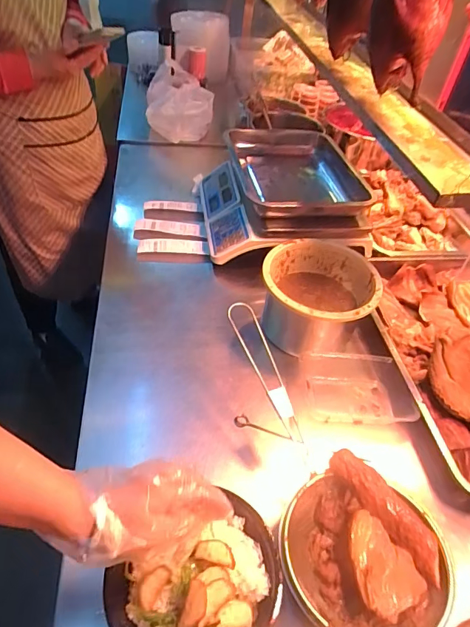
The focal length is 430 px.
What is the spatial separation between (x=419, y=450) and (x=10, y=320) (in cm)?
165.7

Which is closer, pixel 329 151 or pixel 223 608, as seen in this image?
pixel 223 608

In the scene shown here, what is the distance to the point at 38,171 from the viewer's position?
1126mm

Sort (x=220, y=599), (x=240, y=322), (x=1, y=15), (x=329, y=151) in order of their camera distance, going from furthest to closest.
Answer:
(x=329, y=151) → (x=1, y=15) → (x=240, y=322) → (x=220, y=599)

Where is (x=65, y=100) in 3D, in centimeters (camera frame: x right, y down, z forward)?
(-41.7, -52.4, 104.7)

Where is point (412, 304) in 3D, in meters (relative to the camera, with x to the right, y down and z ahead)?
(0.349, -0.017, 0.837)

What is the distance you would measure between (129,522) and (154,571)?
0.388 feet

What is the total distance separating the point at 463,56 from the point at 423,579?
1.123 metres

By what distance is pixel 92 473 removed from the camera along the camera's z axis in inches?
14.29

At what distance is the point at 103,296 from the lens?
807 mm

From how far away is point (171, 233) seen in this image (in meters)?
0.983

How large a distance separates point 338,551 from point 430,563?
0.097 m

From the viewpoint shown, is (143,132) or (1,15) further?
(143,132)

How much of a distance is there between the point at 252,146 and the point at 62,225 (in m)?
0.588

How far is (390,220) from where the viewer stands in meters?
1.022

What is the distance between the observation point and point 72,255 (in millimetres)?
1363

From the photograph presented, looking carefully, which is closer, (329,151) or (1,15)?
(1,15)

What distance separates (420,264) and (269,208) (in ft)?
1.121

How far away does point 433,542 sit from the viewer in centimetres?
46.0

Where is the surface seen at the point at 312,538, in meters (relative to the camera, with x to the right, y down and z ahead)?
(0.090, 0.260, 0.492)

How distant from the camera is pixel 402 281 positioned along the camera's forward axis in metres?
0.884

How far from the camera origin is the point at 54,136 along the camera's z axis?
108.8 centimetres

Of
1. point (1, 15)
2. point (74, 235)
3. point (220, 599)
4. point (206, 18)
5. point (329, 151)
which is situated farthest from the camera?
point (206, 18)
